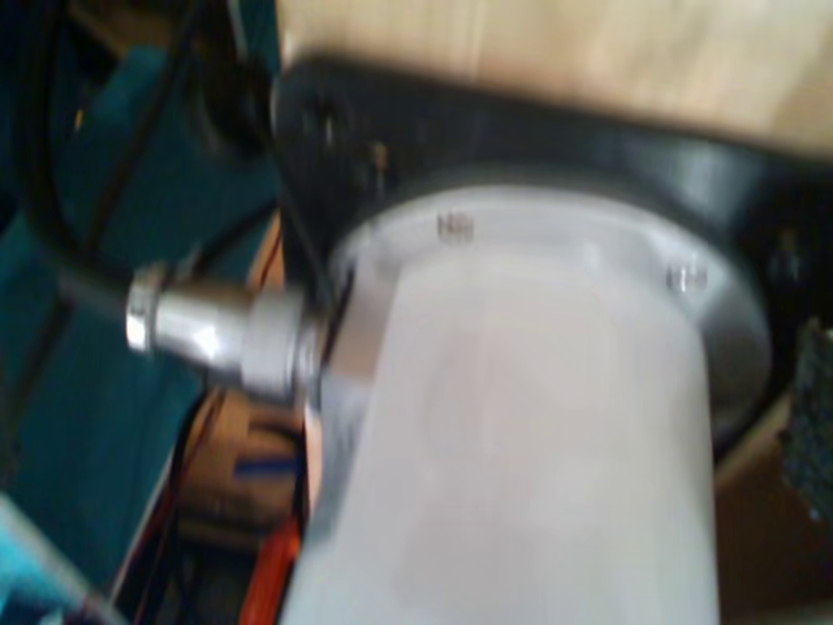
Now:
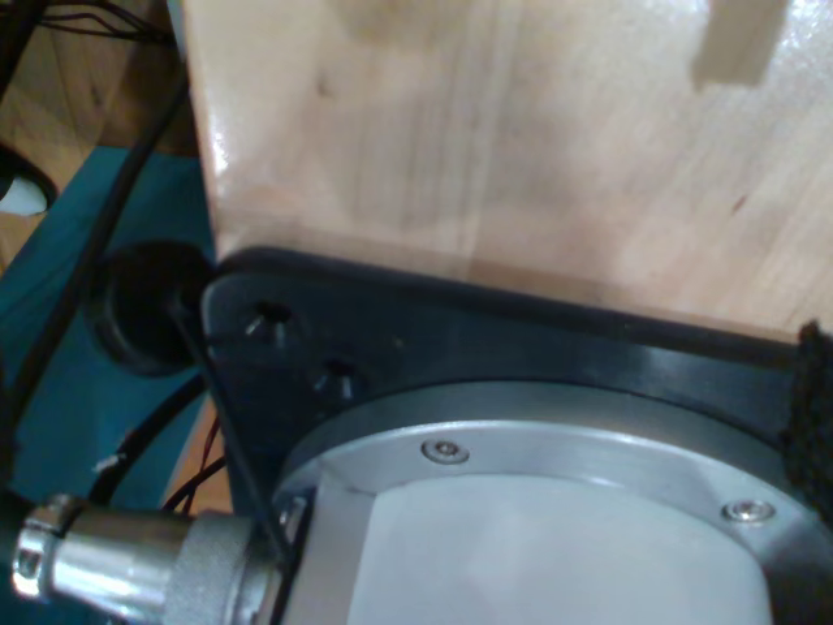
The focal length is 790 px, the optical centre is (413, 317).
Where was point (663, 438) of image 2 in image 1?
[622, 213]
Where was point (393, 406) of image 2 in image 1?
[416, 191]
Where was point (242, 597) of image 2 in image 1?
[299, 337]
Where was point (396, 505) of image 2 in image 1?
[416, 273]
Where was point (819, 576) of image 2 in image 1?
[749, 344]
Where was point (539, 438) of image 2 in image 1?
[528, 215]
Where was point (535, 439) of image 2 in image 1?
[525, 217]
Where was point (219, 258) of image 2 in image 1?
[285, 63]
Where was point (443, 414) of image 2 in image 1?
[454, 195]
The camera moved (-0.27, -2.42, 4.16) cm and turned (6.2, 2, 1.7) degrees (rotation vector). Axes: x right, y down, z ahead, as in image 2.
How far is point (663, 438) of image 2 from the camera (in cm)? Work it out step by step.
In image 1: (622, 213)
Lens distortion: small
With the camera's turn undone = (622, 213) rotated by (-6.2, -2, -1.7) degrees = (589, 294)
Disparity in y = 294 - 438 = -144 px
Pixels from centre = 294 - 317 = -23 px
Depth = (focal length · move down - pixels from centre · move ahead) / disparity = (790 · (-2.42) - (-23) · 4.16) / (-144) = (-1911.8 - (-95.68)) / (-144) = -1816.12 / (-144) = 12.6 cm
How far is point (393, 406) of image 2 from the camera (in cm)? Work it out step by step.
In image 1: (416, 191)
Lens distortion: small
With the camera's turn undone = (416, 191) rotated by (-6.2, -2, -1.7) degrees = (386, 278)
Disparity in y = 278 - 406 = -128 px
Pixels from centre = 278 - 317 = -39 px
Depth = (focal length · move down - pixels from centre · move ahead) / disparity = (790 · (-2.42) - (-39) · 4.16) / (-128) = (-1911.8 - (-162.24)) / (-128) = -1749.56 / (-128) = 13.7 cm
